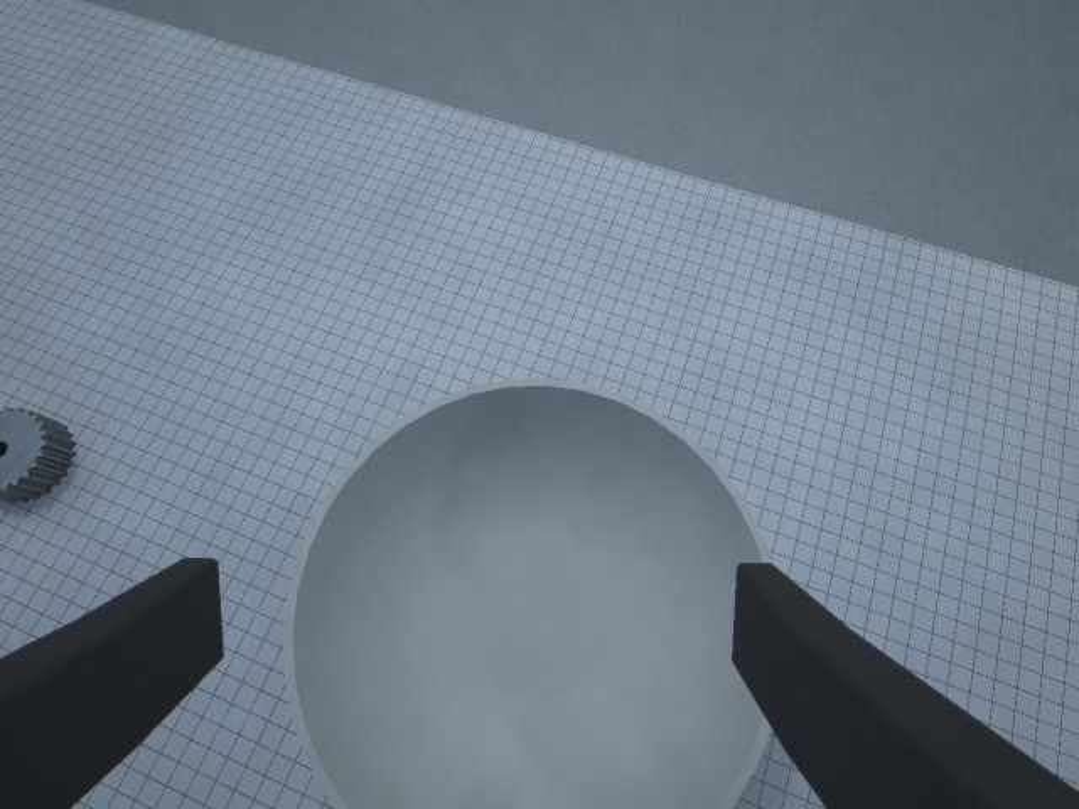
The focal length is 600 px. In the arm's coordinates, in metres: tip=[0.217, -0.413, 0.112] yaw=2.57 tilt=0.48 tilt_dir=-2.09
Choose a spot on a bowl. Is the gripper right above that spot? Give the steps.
Bowl: at (525, 612)
Going straight down, the gripper lands at: (519, 618)
Gap right in the picture ~ 0.002 m
Gap up in the picture ~ 0.002 m
Picture right, in the arm's axes = (cos(yaw), sin(yaw)) = (cos(2.57), sin(2.57)) = (-0.841, 0.541)
Picture up, in the arm's axes = (-sin(yaw), cos(yaw)) = (-0.541, -0.841)
Move = gap right * picture right + gap up * picture up = 0.002 * (-0.841, 0.541) + 0.002 * (-0.541, -0.841) = (-0.003, -0.001) m
Target = tip + move = (0.217, -0.413) + (-0.003, -0.001) = (0.214, -0.414) m
Distance to move = sqrt((-0.003)**2 + (-0.001)**2) = 0.003 m
Lined up (within 0.02 m)? 0.003 < 0.02, so yes
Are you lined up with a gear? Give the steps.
Gear: at (32, 454)
Going straight down, the gripper lands at: (519, 618)
Gap right in the picture ~ -0.203 m
Gap up in the picture ~ 0.063 m
Picture right, in the arm's axes = (cos(yaw), sin(yaw)) = (cos(2.57), sin(2.57)) = (-0.841, 0.541)
Picture up, in the arm's axes = (-sin(yaw), cos(yaw)) = (-0.541, -0.841)
Move = gap right * picture right + gap up * picture up = -0.203 * (-0.841, 0.541) + 0.063 * (-0.541, -0.841) = (0.137, -0.163) m
Target = tip + move = (0.217, -0.413) + (0.137, -0.163) = (0.354, -0.576) m
Distance to move = sqrt(0.137**2 + (-0.163)**2) = 0.213 m
Lined up (within 0.02 m)? 0.213 >= 0.02, so no
